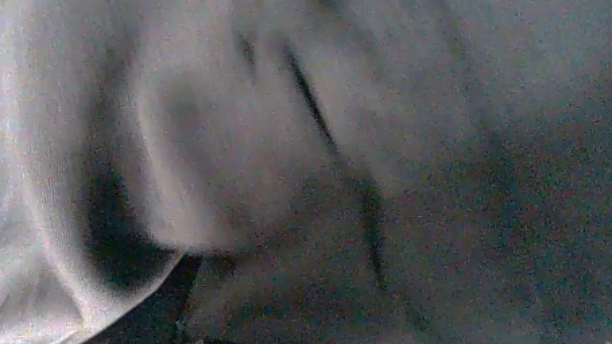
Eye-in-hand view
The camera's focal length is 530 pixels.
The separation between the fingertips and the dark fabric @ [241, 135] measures 1.7 in.
